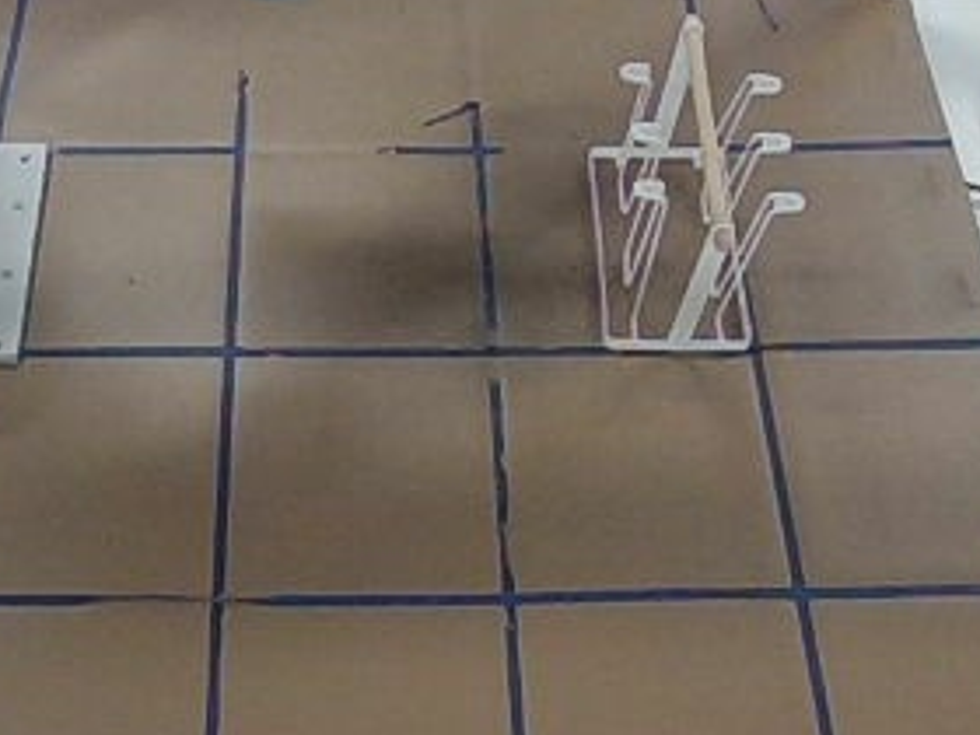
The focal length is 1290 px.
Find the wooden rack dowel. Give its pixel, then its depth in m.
(715, 190), 1.047 m
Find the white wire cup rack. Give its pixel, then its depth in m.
(677, 236), 1.232 m
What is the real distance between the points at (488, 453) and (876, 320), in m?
0.389
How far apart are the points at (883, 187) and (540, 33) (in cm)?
38.5
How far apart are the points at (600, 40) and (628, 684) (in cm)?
70.0
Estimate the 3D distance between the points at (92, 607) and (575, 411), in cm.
45.1
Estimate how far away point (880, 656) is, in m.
1.030
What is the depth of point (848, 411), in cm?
114.6
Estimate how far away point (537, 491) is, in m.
1.109
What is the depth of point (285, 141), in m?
1.304
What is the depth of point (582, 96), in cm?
133.1
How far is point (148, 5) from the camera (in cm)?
139.5
